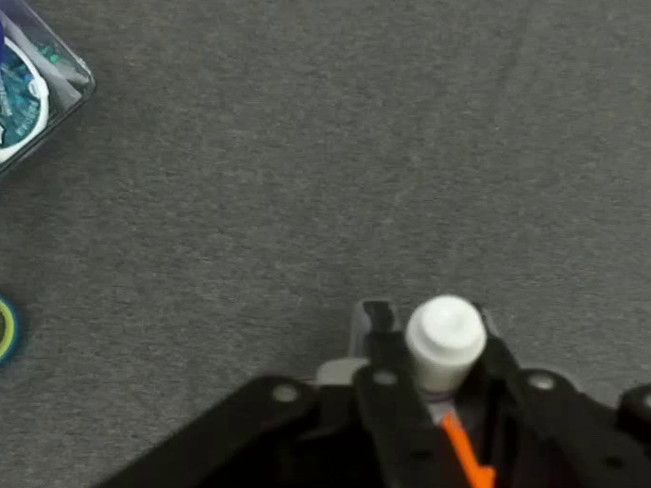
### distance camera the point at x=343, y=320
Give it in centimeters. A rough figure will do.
About 44 cm from the camera.

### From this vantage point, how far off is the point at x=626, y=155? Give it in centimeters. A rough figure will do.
53 cm.

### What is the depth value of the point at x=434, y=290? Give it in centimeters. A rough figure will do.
Roughly 46 cm from the viewpoint.

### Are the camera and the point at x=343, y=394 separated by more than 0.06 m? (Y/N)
Y

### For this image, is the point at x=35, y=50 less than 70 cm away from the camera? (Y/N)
Y

